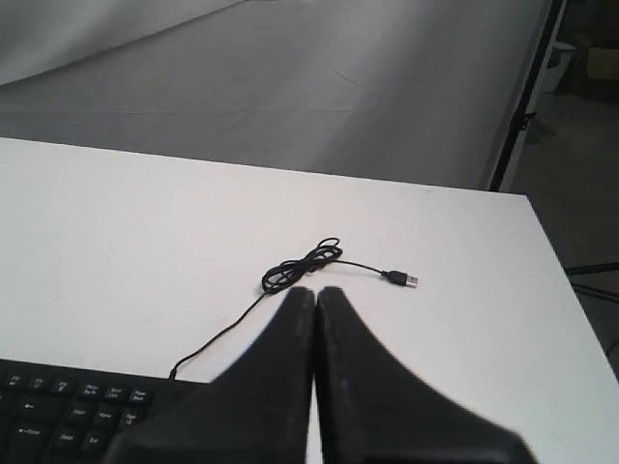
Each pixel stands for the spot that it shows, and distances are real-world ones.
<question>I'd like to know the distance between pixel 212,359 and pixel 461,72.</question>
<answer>98.5 centimeters</answer>
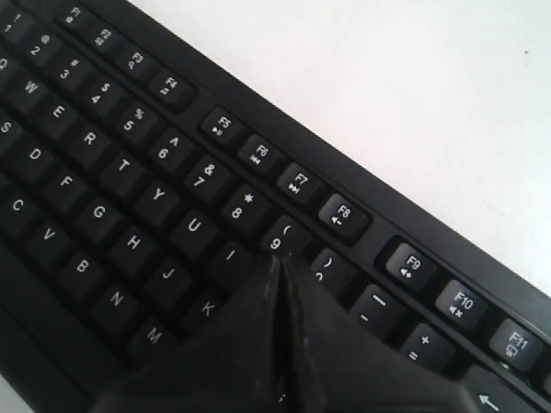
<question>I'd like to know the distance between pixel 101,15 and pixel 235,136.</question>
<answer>8.4 centimeters</answer>
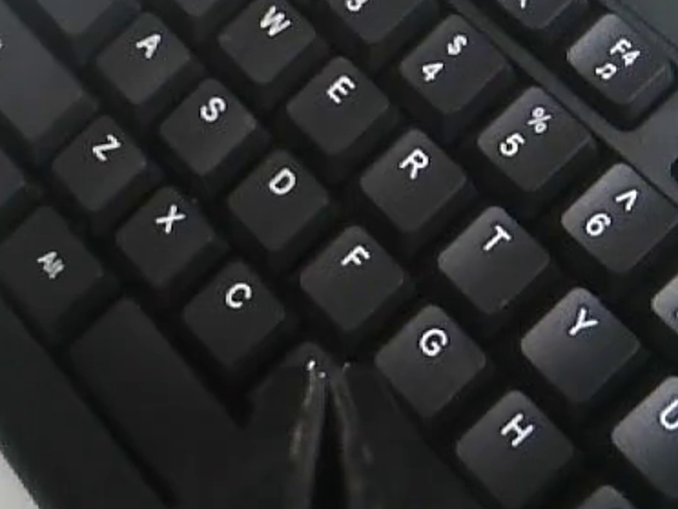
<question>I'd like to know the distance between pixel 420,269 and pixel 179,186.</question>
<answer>4.7 centimeters</answer>
